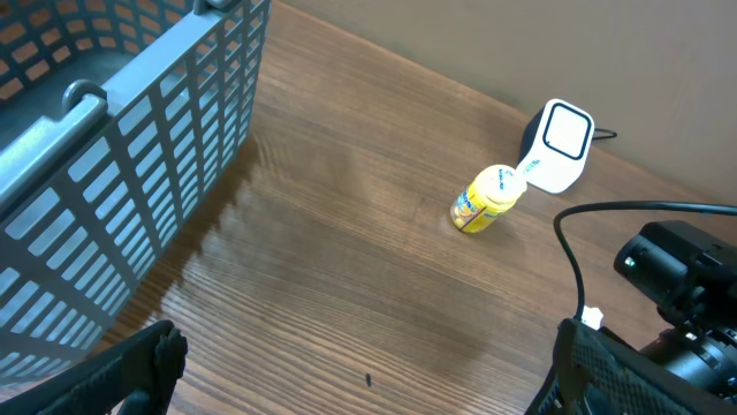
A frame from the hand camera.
<question>If I want the jaws centered on the gray basket near [119, 148] vertically in the wrist view, how far up or down do I go?</question>
<answer>Up 0.008 m.</answer>
<question>How long is a straight line from the fingertips to the yellow-capped bottle near [498, 188]?
A. 0.395 m B. 0.126 m C. 0.223 m D. 0.701 m</question>
<answer>A. 0.395 m</answer>
<question>Determine the axial distance between the fingertips and the gray basket near [119, 148].
A. 0.078 m B. 0.139 m C. 0.246 m D. 0.438 m</question>
<answer>B. 0.139 m</answer>
<question>The gripper needs to line up with the gray basket near [119, 148]; what side-to-side move does that take?
A. left 0.146 m B. right 0.146 m</question>
<answer>A. left 0.146 m</answer>
